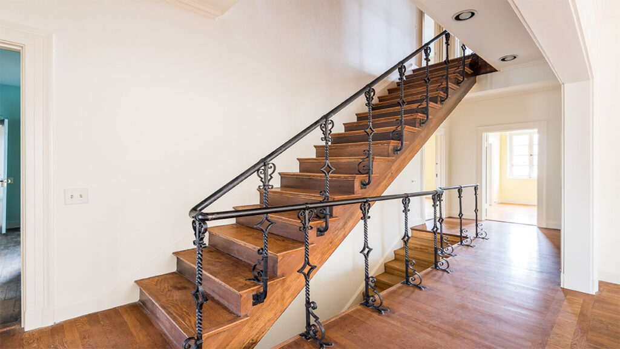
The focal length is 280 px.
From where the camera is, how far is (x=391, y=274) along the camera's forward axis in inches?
190

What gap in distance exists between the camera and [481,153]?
613 cm

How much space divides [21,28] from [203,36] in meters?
1.31

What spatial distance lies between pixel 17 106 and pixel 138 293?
5.08 meters

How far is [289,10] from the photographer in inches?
138

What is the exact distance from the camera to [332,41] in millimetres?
4062

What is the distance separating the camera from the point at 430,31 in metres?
6.24

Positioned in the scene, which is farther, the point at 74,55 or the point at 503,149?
the point at 503,149

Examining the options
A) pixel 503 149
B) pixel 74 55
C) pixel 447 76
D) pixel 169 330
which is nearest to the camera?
pixel 169 330

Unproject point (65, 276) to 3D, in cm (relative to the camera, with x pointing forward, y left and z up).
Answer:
(214, 184, -77)

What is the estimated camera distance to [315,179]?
2.79m

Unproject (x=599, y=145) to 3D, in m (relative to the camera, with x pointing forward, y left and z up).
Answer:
(2.98, -3.03, 0.31)

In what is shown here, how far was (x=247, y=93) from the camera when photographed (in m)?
3.14

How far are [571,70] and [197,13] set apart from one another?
3.39m

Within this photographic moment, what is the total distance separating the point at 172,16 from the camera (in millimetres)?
2633

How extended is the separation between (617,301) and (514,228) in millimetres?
3122

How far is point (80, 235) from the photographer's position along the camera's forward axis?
2.21 meters

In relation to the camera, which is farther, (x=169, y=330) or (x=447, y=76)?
(x=447, y=76)

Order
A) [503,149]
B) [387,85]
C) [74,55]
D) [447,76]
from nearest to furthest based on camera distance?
[74,55] < [447,76] < [387,85] < [503,149]

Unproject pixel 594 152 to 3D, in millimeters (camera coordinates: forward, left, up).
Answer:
(2621, -2620, 198)

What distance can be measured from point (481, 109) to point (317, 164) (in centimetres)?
492

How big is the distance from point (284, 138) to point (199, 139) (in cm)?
104
